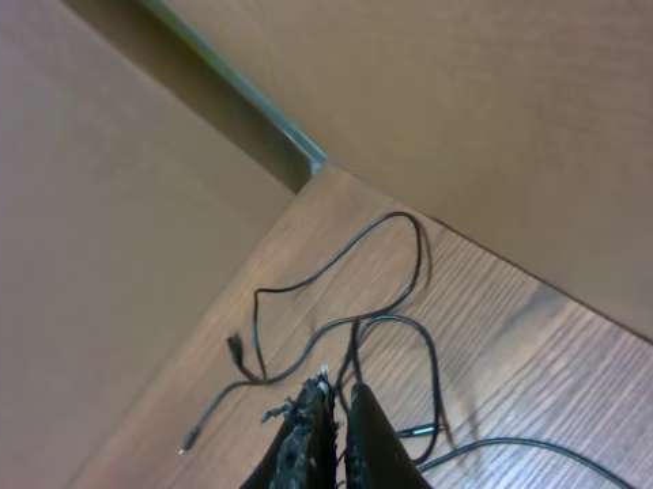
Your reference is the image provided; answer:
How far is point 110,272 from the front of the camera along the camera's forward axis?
57.8 cm

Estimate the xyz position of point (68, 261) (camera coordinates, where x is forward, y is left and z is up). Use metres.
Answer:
(0.546, 0.312, -0.021)

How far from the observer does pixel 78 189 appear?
51.7cm

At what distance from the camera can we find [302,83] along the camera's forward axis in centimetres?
37.8

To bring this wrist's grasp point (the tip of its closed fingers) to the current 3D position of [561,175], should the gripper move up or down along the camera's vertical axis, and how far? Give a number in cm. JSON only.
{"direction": "up", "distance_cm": 6.6}

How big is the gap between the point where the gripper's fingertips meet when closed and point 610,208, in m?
0.17

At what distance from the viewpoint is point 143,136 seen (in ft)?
1.73

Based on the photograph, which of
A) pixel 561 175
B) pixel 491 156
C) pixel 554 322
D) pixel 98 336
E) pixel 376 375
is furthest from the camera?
pixel 98 336

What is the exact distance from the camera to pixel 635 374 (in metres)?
0.31

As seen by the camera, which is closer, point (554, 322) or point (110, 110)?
point (554, 322)

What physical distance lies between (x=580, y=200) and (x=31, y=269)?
571 mm

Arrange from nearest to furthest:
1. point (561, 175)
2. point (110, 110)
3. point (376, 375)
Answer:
point (561, 175) → point (376, 375) → point (110, 110)

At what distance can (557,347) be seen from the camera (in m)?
0.35

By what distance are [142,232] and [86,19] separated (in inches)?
9.70

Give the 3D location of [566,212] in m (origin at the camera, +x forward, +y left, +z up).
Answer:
(0.228, -0.128, 0.017)

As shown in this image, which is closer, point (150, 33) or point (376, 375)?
point (376, 375)

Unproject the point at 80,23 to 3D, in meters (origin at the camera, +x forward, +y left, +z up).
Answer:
(0.450, 0.247, 0.223)

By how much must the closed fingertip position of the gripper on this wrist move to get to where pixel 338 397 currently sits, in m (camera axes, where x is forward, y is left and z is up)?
(0.360, -0.008, -0.123)

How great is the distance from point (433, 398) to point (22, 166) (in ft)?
1.59

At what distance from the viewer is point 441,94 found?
21.5 centimetres

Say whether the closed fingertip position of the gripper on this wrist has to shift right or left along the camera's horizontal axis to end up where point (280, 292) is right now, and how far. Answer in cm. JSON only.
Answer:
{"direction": "left", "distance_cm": 6.3}

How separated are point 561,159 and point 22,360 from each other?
643 mm

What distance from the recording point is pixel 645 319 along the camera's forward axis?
27.9 cm

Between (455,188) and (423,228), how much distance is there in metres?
0.16

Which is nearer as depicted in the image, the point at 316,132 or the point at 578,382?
the point at 578,382

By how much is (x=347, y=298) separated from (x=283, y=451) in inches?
17.72

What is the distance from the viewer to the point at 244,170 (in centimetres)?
60.8
